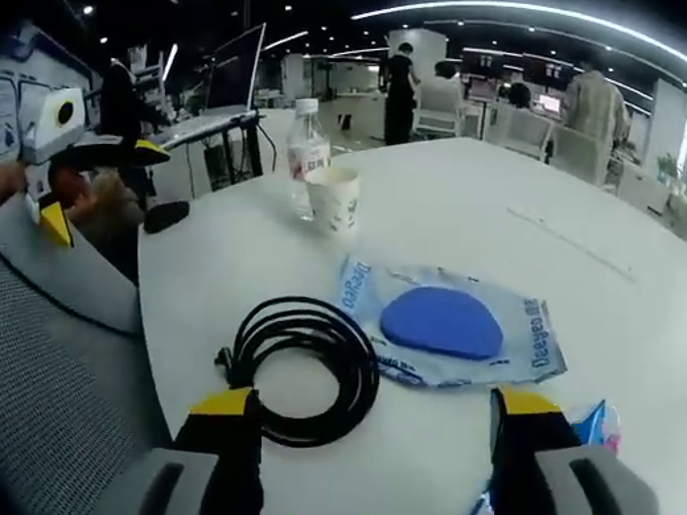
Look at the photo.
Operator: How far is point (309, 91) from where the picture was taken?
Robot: Roughly 5.019 m from the viewpoint.
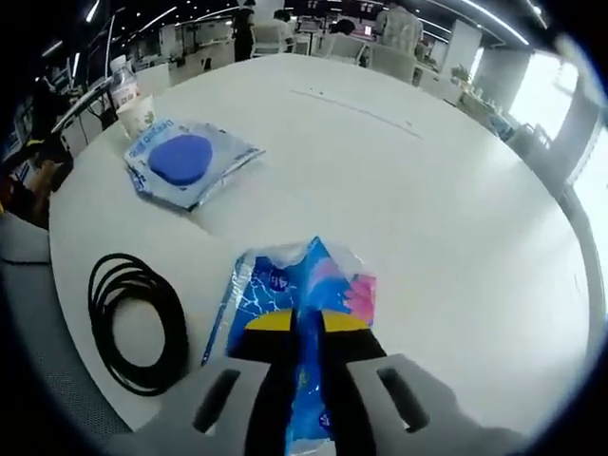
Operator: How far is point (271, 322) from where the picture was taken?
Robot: Roughly 0.088 m from the viewpoint.
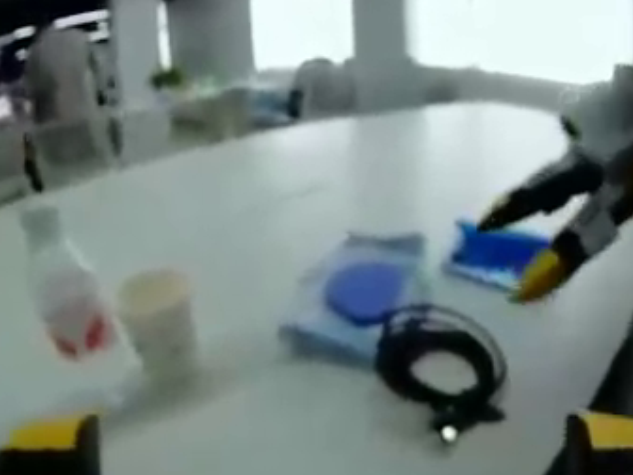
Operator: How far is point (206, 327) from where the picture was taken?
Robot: Roughly 0.389 m from the viewpoint.
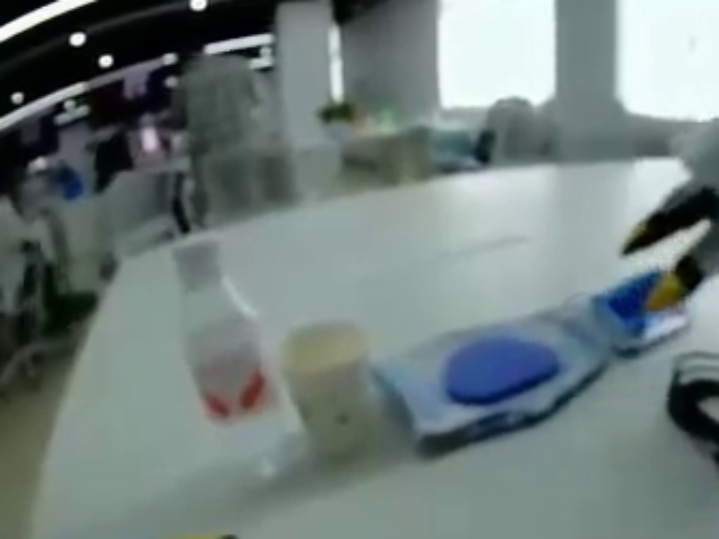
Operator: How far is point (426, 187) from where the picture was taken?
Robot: Roughly 1.207 m from the viewpoint.
